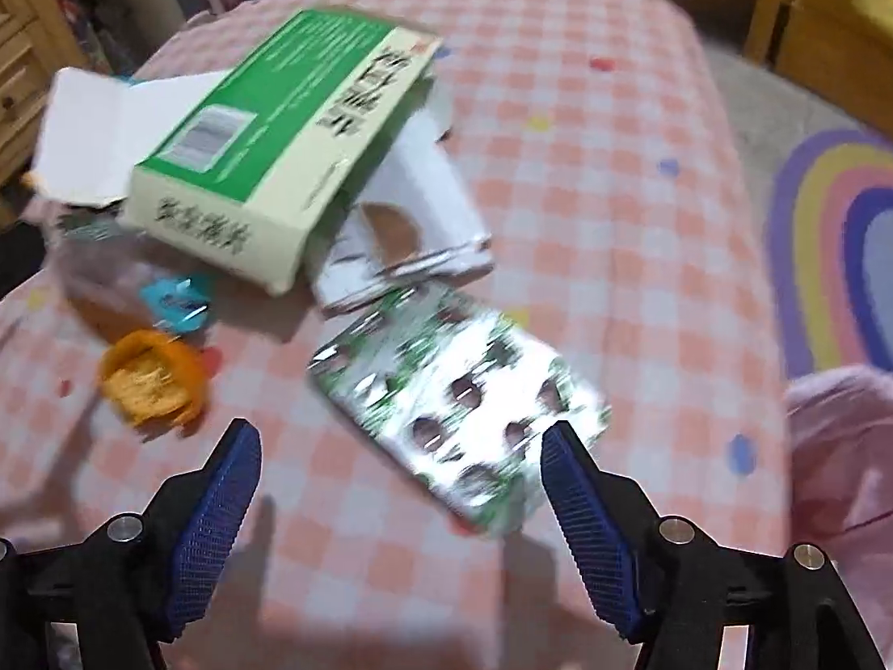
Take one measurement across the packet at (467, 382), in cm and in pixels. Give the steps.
True size ~ 5.8 cm
Endpoints: (398, 461), (518, 327)
Size in the image = sqrt((518 - 398)**2 + (461 - 327)**2) = 180 px
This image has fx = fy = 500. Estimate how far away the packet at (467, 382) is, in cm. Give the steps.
Depth = focal length * true size / size in the image = 500 * 5.8 / 180 = 16.1 cm
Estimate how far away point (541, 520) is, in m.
0.136
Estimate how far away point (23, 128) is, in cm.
86.3
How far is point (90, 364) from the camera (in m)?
0.198
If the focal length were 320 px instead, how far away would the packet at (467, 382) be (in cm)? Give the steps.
Depth = focal length * true size / size in the image = 320 * 5.8 / 180 = 10.3 cm
